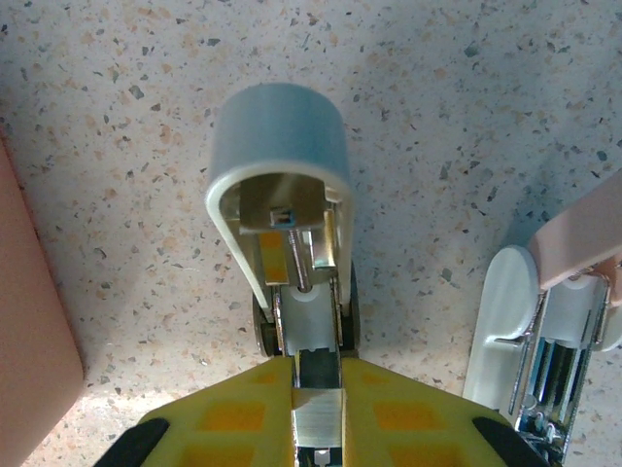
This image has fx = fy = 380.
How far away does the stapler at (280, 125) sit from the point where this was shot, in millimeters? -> 53 mm or so.
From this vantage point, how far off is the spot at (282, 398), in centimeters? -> Looks like 7.0 cm.
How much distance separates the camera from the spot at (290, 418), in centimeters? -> Around 6.6 cm.
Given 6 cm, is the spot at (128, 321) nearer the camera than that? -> No
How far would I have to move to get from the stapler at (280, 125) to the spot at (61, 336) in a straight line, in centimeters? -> 10.7 cm or so.
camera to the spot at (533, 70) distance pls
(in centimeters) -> It's 11.3 cm away.
